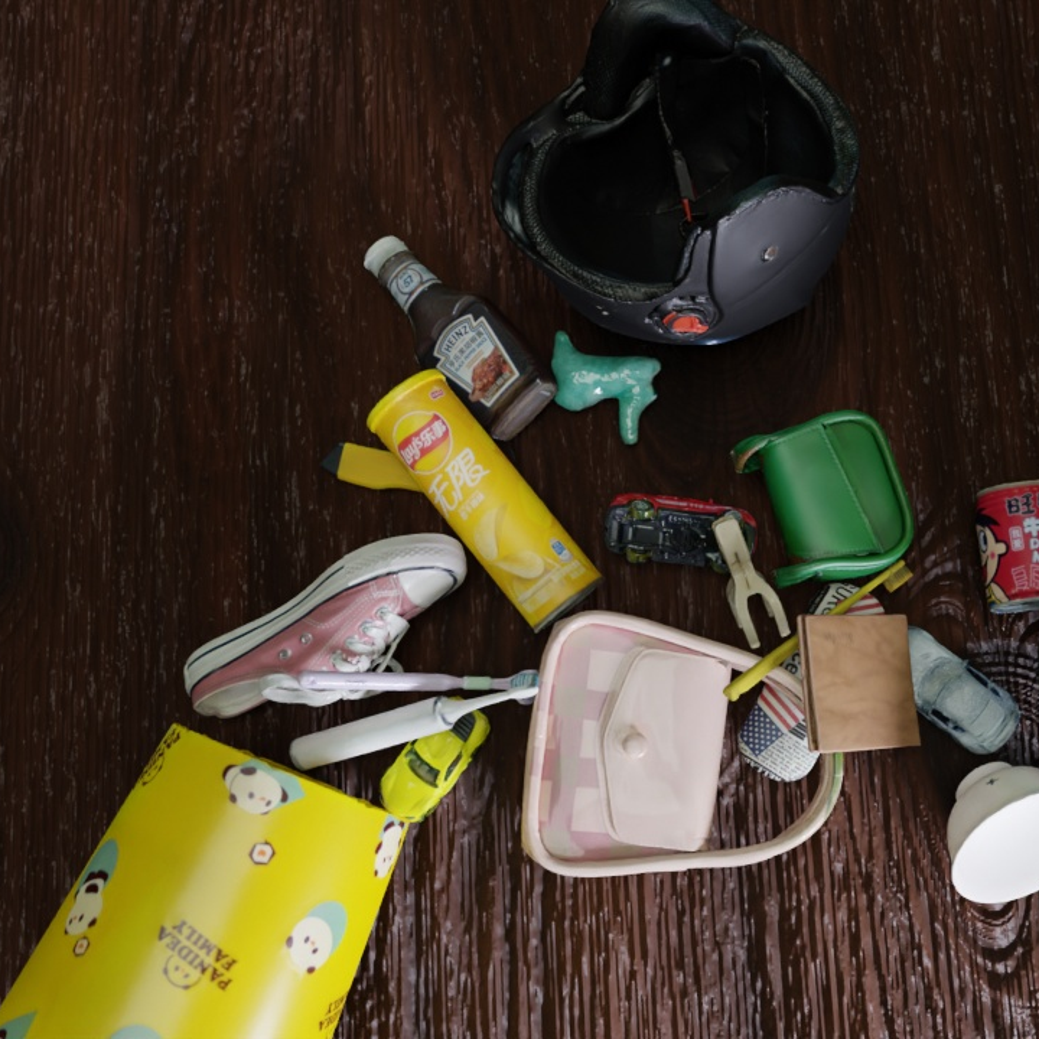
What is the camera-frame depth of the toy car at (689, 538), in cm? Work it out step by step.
Edge pixels: (604, 522), (756, 540)
Real size parallel to the image plane ≈ 12.0 cm
Size in the image = √((756 − 604)² + (540 − 522)²) = 153 px
Focal length ≈ 1320 px
Depth = focal length × real size ÷ size in the image = 1320 × 12.0 ÷ 153 = 103.5 cm
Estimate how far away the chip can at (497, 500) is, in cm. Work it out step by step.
Edge pixels: (394, 387), (570, 608)
Real size parallel to the image plane ≈ 22.0 cm
Size in the image = √((570 − 394)² + (608 − 387)²) = 283 px
Depth = focal length × real size ÷ size in the image = 1320 × 22.0 ÷ 283 = 102.6 cm
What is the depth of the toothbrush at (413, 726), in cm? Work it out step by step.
Edge pixels: (291, 743), (539, 678)
Real size parallel to the image plane ≈ 19.2 cm
Size in the image = √((539 − 291)² + (743 − 678)²) = 256 px
Depth = focal length × real size ÷ size in the image = 1320 × 19.2 ÷ 256 = 99.0 cm
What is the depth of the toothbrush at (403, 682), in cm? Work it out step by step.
Edge pixels: (295, 682), (537, 680)
Real size parallel to the image plane ≈ 18.2 cm
Size in the image = √((537 − 295)² + (682 − 680)²) = 242 px
Depth = focal length × real size ÷ size in the image = 1320 × 18.2 ÷ 242 = 99.3 cm
